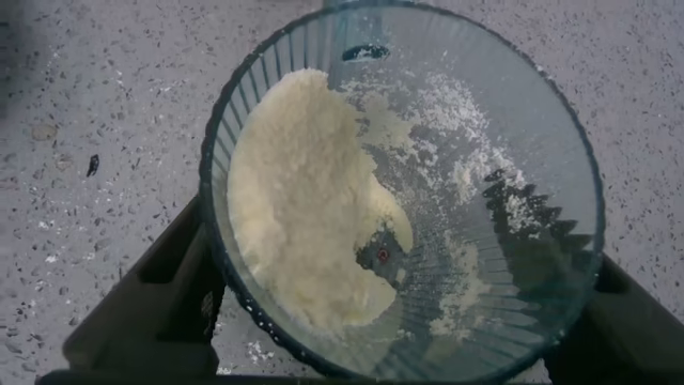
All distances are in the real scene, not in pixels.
As the crow flies, the spot at 597,71 to the spot at 675,275 is 13.5cm.
The direct distance between the spot at 84,271 and the spot at 650,64 works out to 36.3cm.
Of the spot at 650,64 and the spot at 84,195, the more remote from the camera is the spot at 650,64.
Between the spot at 616,289 and the spot at 675,275, the one that lies farther from the camera is the spot at 675,275.
The camera is separated from the spot at 597,71 by 23.1cm.
Seen from the camera, the spot at 84,271 lies at a depth of 15.3cm.
The spot at 218,83 appears at a camera distance of 18.8cm.
